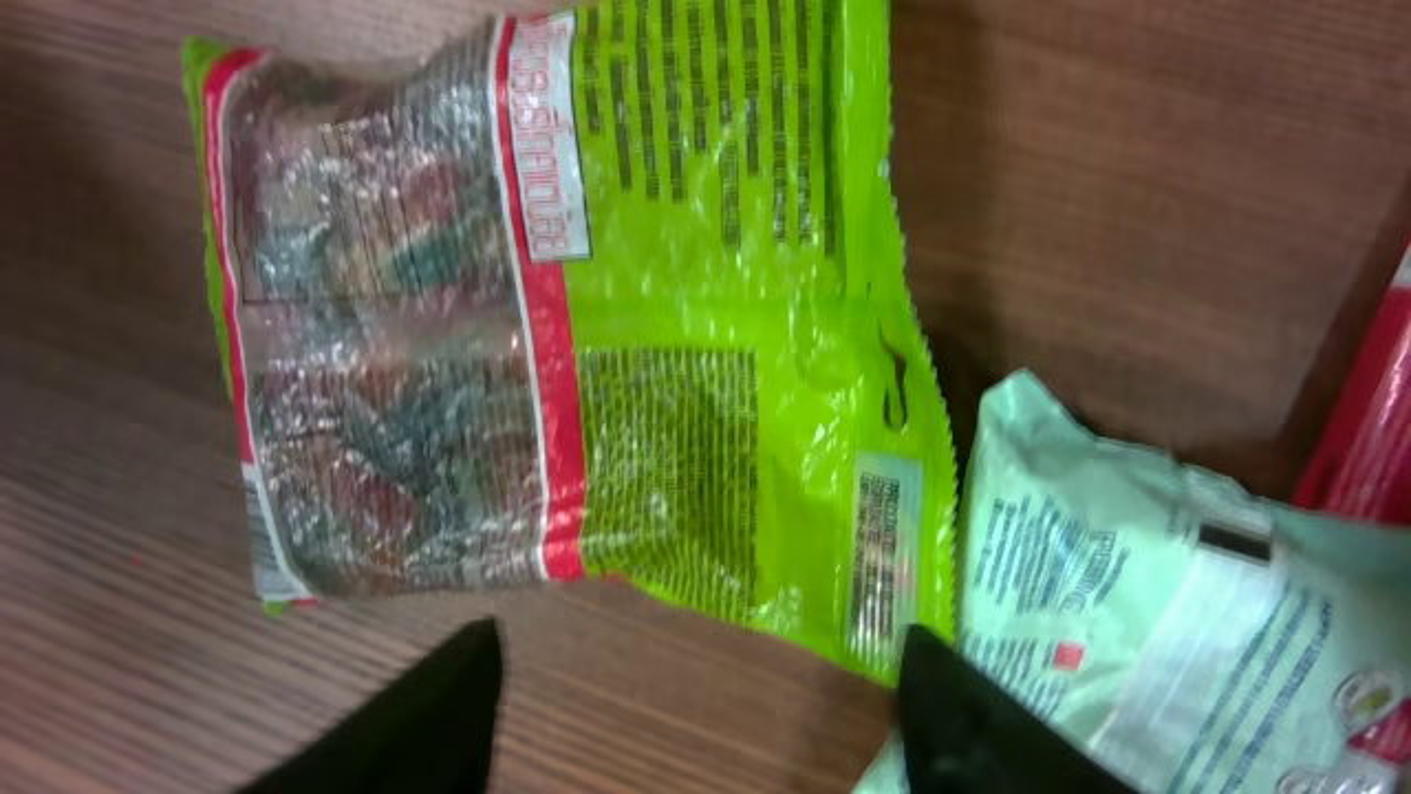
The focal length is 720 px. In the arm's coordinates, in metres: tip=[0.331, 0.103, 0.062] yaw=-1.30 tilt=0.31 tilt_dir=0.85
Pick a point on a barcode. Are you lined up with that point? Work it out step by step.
Barcode: at (887, 541)
Where the gripper would land: (745, 521)
Error right in the picture ≈ 0.029 m
Error up in the picture ≈ -0.002 m
Picture right, in the arm's axes = (cos(yaw), sin(yaw)) = (cos(-1.30), sin(-1.30)) = (0.267, -0.964)
Picture up, in the arm's axes = (-sin(yaw), cos(yaw)) = (0.964, 0.267)
Move = error right × picture right + error up × picture up = 0.029 × (0.267, -0.964) + (-0.002) × (0.964, 0.267) = (0.006, -0.028) m
Goal = tip + move = (0.331, 0.103) + (0.006, -0.028) = (0.337, 0.075) m
Length of the move = √(0.006² + (-0.028)²) = 0.029 m
Lined up (within 0.02 m)? 0.029 ≥ 0.02, so no
